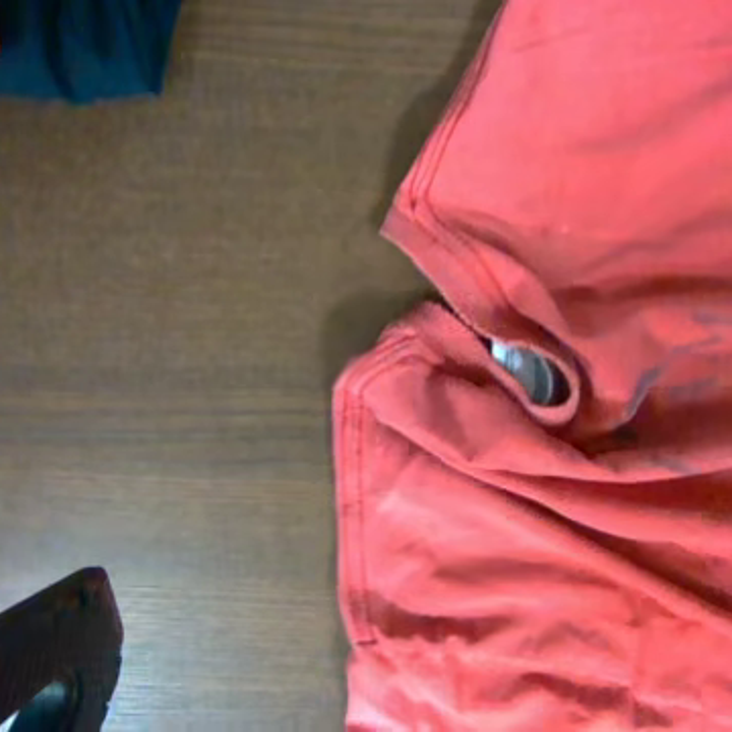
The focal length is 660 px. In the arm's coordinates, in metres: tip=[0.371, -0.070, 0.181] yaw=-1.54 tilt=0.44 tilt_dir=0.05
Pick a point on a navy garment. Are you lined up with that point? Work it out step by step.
Navy garment: at (57, 43)
Where the gripper would land: (444, 441)
Gap right in the image ≈ -0.149 m
Gap up in the image ≈ 0.153 m
Image right, in the arm's axes = (cos(yaw), sin(yaw)) = (cos(-1.54), sin(-1.54)) = (0.031, -1.000)
Image up, in the arm's axes = (-sin(yaw), cos(yaw)) = (1.000, 0.031)
Move = gap right × image right + gap up × image up = -0.149 × (0.031, -1.000) + 0.153 × (1.000, 0.031) = (0.148, 0.154) m
Target = tip + move = (0.371, -0.070) + (0.148, 0.154) = (0.519, 0.084) m
Length of the move = √(0.148² + 0.154²) = 0.214 m
Lined up (within 0.02 m)? 0.214 ≥ 0.02, so no
